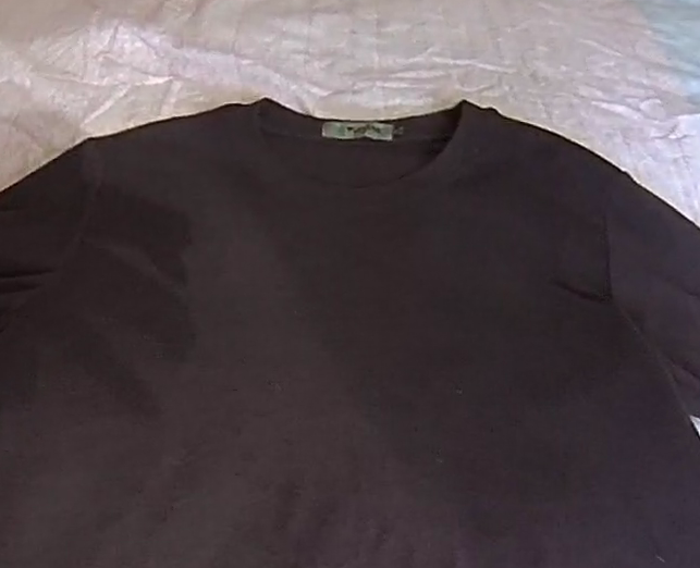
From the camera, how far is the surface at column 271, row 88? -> ~72.6 centimeters
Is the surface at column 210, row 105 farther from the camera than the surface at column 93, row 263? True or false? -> true
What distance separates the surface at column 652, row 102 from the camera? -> ~78.0 centimeters
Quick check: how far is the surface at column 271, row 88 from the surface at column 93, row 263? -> ~25.8 centimeters
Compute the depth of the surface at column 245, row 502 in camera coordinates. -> ~43.3 centimeters
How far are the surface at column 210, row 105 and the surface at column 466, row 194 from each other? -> ~23.9 centimeters
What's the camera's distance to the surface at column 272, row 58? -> ~76.4 centimeters
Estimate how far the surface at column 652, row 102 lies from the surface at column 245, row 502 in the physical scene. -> ~59.2 centimeters
